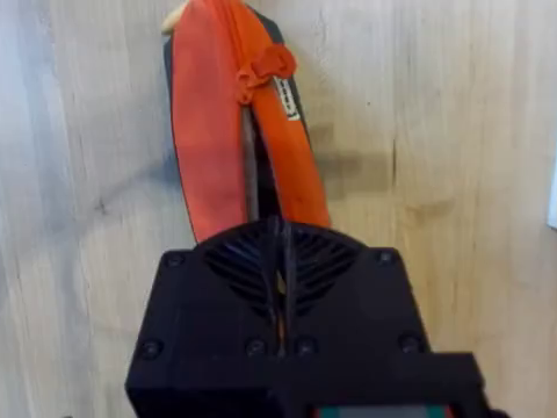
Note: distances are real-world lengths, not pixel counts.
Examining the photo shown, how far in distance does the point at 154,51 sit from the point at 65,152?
0.302 ft

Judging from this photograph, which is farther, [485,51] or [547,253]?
[547,253]

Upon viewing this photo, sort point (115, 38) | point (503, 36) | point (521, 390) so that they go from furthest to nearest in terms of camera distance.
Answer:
point (521, 390), point (503, 36), point (115, 38)

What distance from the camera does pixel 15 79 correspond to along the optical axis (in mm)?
278

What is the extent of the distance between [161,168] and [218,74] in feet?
0.35

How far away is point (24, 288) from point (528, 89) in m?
0.40

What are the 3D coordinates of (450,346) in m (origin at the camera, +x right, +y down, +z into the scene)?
(0.139, 0.111, 0.345)

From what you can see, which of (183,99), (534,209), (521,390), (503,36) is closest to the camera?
(183,99)

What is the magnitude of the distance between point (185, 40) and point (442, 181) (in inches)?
8.23

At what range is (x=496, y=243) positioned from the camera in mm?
334

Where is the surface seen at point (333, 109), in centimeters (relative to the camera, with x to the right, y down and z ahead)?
(3.9, -7.1, 30.3)

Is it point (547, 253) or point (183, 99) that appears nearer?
point (183, 99)

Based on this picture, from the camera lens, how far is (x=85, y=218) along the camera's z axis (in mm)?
298

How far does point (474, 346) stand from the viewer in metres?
0.35

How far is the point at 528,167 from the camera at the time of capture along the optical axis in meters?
0.33

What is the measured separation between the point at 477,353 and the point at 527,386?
0.187 feet

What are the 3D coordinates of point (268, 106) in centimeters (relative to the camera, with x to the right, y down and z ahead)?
(-0.5, -5.2, 21.3)

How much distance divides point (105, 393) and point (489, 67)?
14.76 inches

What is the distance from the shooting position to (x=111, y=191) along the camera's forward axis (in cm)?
29.6

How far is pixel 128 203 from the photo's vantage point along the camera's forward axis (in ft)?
0.98

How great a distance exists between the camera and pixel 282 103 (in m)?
0.22

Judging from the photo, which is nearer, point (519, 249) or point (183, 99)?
point (183, 99)

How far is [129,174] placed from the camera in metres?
0.30
